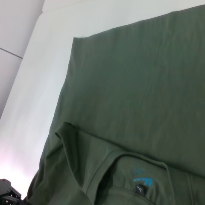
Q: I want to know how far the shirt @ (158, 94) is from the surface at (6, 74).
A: 0.612 m.
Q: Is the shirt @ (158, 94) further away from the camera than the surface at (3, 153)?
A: Nope.
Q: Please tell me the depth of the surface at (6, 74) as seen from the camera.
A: 0.852 m.
